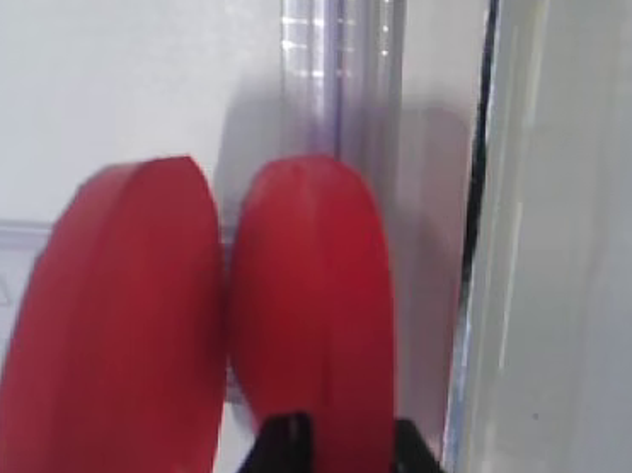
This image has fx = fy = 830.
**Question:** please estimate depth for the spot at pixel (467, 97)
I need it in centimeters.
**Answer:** 14.9 cm.

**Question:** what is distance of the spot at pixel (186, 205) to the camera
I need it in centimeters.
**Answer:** 12.6 cm.

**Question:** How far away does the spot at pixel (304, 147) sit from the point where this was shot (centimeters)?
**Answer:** 15.5 cm.

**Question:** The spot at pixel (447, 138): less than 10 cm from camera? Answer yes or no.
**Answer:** No.

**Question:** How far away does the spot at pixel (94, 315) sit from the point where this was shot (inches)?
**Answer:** 3.7 in.

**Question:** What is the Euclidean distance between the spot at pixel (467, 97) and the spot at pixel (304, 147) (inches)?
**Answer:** 1.2 in.

